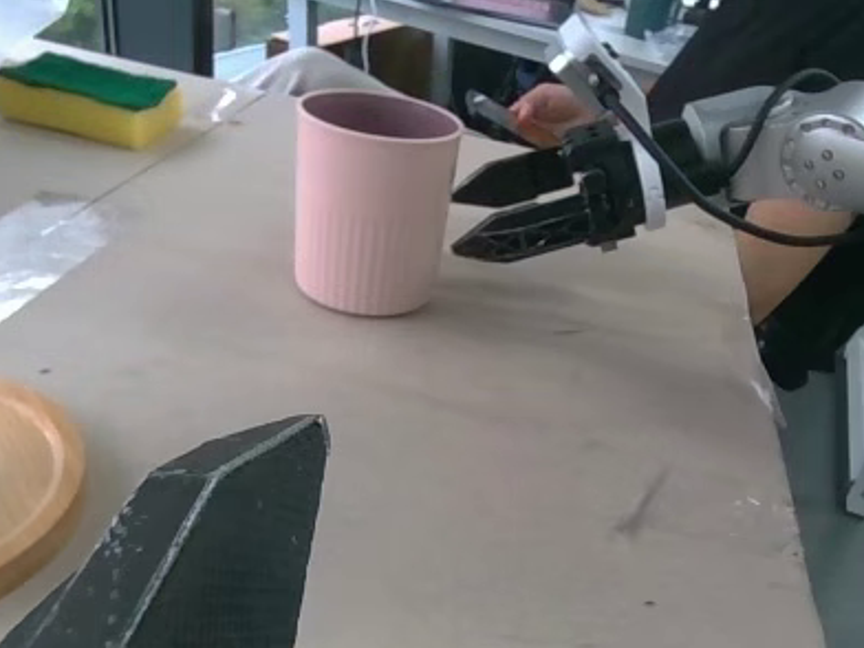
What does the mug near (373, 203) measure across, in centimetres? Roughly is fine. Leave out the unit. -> 7
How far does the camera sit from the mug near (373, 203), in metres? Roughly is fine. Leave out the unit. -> 0.41
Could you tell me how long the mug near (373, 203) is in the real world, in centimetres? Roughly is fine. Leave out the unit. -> 12
